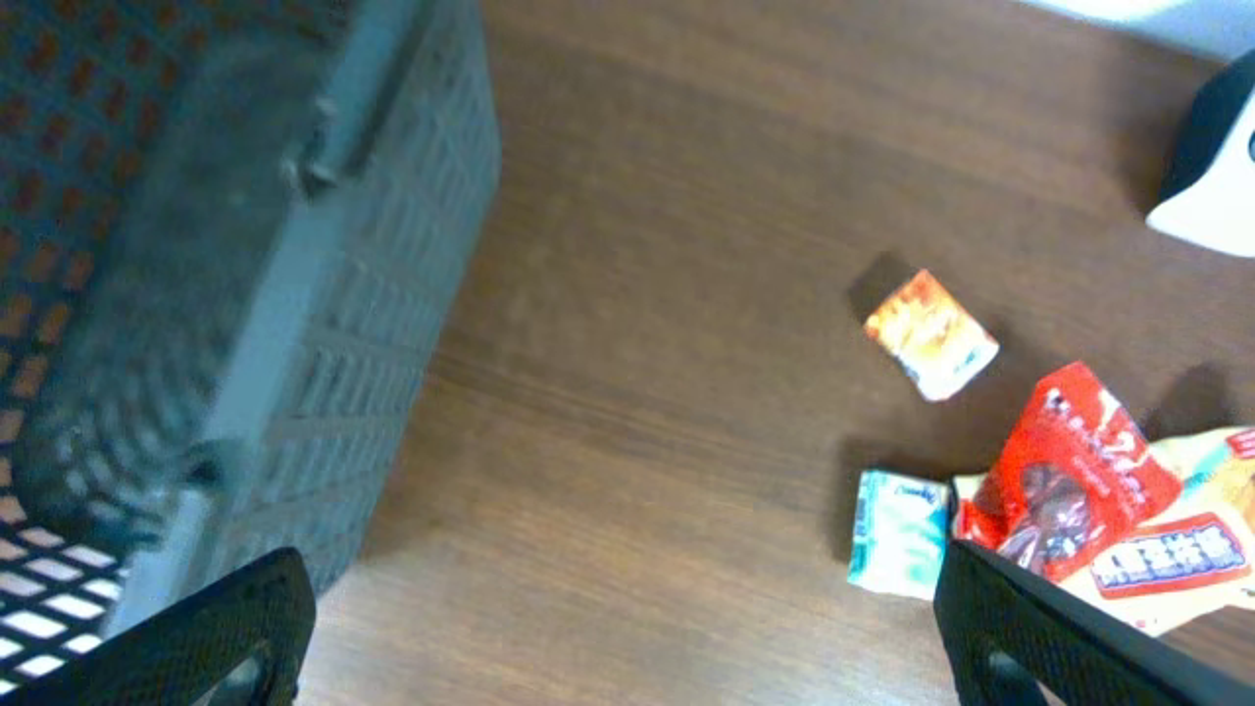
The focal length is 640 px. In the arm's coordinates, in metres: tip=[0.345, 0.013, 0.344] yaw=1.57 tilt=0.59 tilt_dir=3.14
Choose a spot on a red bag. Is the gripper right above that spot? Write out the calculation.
Red bag: pixel (1079, 481)
Going straight down, the gripper lands at: (624, 468)
Offset right in the image ≈ 0.277 m
Offset up in the image ≈ -0.002 m
Image right, in the arm's axes = (cos(yaw), sin(yaw)) = (cos(1.57), sin(1.57)) = (0.001, 1.000)
Image up, in the arm's axes = (-sin(yaw), cos(yaw)) = (-1.000, 0.001)
Move = offset right × image right + offset up × image up = 0.277 × (0.001, 1.000) + (-0.002) × (-1.000, 0.001) = (0.002, 0.277) m
New position = tip + move = (0.345, 0.013) + (0.002, 0.277) = (0.347, 0.290) m
Length of the move = √(0.002² + 0.277²) = 0.277 m
Lined up (within 0.02 m)? 0.277 ≥ 0.02, so no
